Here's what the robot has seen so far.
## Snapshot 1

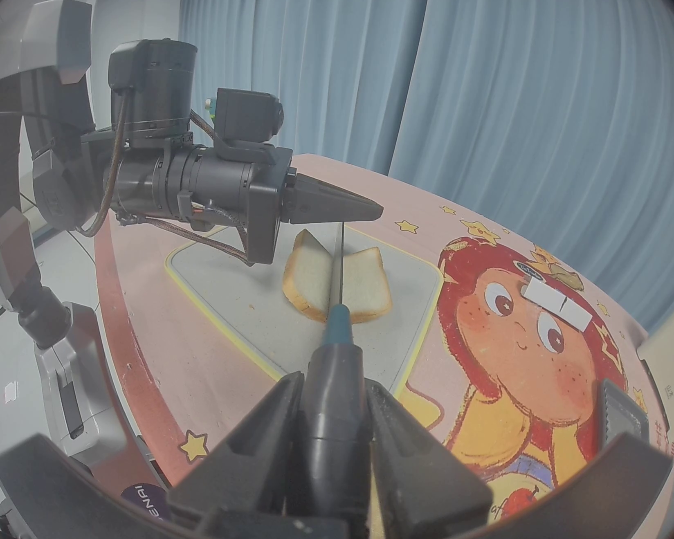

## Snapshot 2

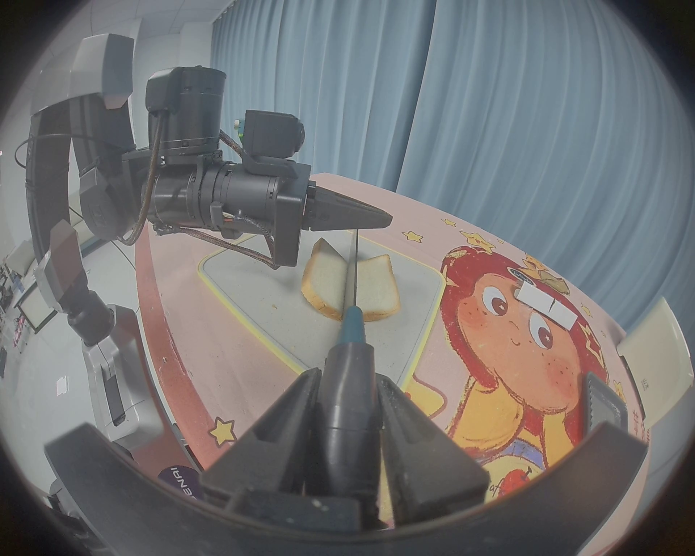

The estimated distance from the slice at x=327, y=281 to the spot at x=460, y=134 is 37.3 inches.
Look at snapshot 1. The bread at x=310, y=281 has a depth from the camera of 6.5 inches.
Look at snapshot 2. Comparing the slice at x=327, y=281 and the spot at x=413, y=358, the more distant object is the slice at x=327, y=281.
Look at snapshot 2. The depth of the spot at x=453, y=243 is 12.4 inches.
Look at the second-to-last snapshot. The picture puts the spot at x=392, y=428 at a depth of 2.2 inches.
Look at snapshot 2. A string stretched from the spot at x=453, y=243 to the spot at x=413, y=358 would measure 10.3 inches.
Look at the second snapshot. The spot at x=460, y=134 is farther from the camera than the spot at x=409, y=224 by 11.1 inches.
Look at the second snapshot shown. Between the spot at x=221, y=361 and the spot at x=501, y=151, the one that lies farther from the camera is the spot at x=501, y=151.
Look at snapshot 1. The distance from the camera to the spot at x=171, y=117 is 3.5 inches.
